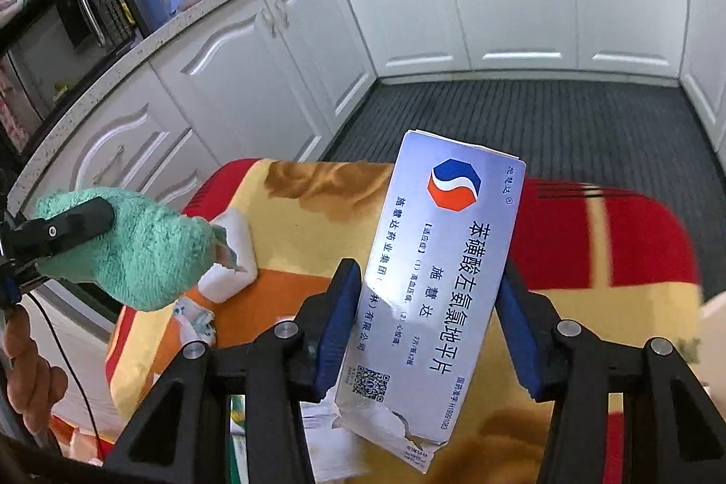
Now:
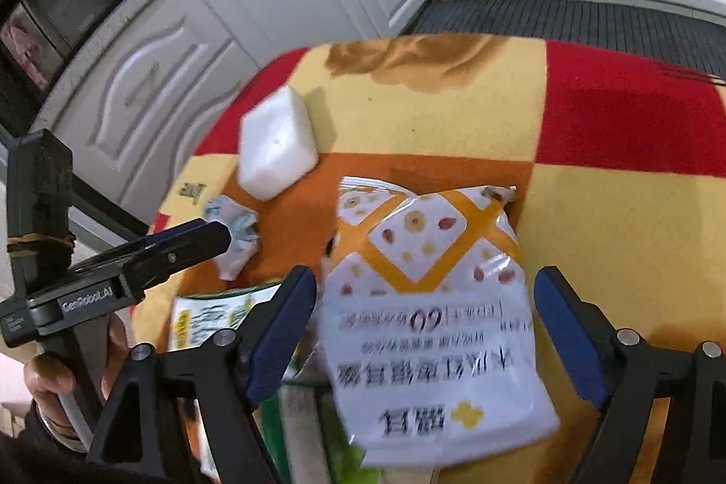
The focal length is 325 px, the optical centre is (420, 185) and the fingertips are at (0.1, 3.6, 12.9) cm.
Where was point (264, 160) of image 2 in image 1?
[216, 269]
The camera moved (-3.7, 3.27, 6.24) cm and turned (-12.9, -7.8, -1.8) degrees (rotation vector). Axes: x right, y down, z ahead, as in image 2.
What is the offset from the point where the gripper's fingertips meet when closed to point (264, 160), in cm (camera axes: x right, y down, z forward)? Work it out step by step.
Same point in image 1: (216, 269)
Lens distortion: too large to triangulate
Depth by eye ≈ 20.2 cm
Right of the camera ≈ -10.5 cm
Down from the camera ≈ -1.7 cm
From the fingertips = (right, down, depth) − fingertips = (-10.5, -1.7, 20.2) − (0.1, 3.6, 12.9) = (-10.6, -5.3, 7.3) cm
Between the fingers? no
